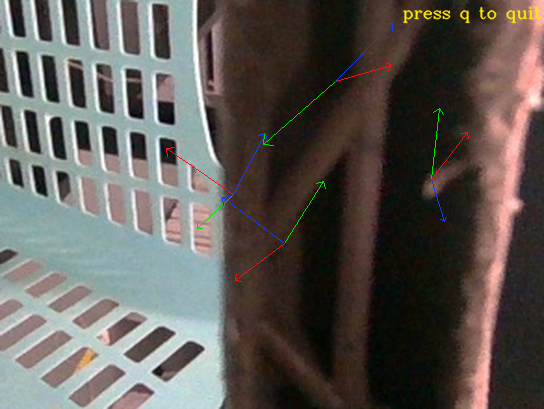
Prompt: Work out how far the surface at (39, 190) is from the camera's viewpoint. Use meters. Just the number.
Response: 0.342

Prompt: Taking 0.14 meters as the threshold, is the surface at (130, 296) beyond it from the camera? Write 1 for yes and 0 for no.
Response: 1

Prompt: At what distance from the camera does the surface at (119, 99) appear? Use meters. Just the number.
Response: 0.298

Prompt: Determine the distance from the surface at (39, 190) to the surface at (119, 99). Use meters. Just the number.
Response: 0.074

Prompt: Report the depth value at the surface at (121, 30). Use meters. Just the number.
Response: 0.285

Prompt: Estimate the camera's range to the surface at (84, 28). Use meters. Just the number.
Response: 0.290

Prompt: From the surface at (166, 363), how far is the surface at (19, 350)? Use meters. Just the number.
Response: 0.058

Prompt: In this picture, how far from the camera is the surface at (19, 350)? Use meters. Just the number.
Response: 0.286

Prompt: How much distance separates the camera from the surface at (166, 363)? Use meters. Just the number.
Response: 0.284

